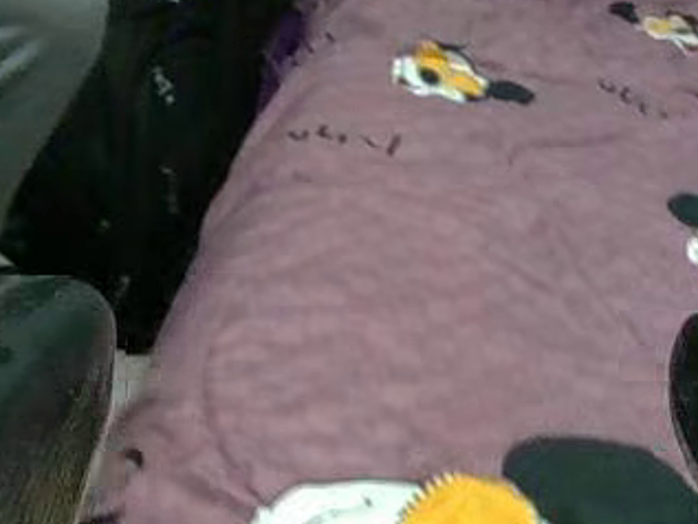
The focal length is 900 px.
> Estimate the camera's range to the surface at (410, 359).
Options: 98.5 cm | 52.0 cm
52.0 cm
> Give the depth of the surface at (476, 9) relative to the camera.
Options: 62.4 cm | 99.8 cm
99.8 cm
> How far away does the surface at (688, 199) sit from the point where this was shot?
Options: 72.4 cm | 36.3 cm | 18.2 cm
72.4 cm
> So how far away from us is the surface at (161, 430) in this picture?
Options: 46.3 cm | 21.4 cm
46.3 cm
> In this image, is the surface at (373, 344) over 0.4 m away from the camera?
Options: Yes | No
Yes
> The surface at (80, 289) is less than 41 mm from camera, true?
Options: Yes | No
No
